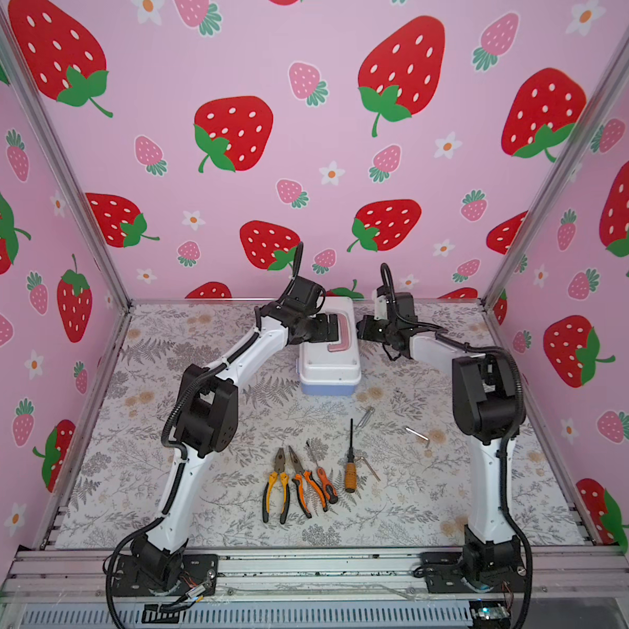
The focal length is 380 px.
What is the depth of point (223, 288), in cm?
124.3
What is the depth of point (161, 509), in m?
0.64
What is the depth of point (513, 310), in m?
1.21
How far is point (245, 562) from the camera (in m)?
0.78
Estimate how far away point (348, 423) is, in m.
0.97
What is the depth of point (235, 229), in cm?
108.8
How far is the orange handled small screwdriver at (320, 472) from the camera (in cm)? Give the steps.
Edges: (305, 442), (335, 502)
Real size ≈ 15.2 cm
Size in pixels = √((335 − 305)² + (502 − 442)²) = 67 px
Distance = focal length × real size / size in pixels = 380 × 15.2 / 67 = 86.2 cm
